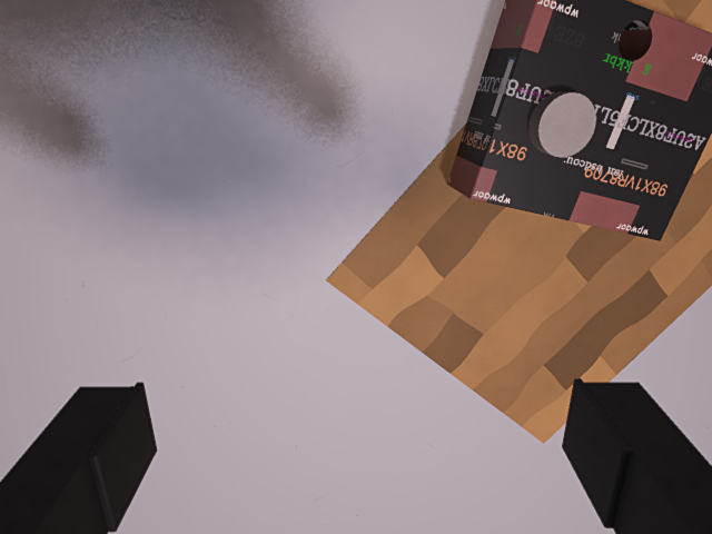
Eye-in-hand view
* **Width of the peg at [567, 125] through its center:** 1.2 in
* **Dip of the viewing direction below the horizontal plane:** 65°
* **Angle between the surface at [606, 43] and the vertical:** 90°
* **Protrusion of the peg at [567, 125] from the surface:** 0.4 in
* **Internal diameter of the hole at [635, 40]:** 0.7 in
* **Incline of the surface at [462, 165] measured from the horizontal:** 90°
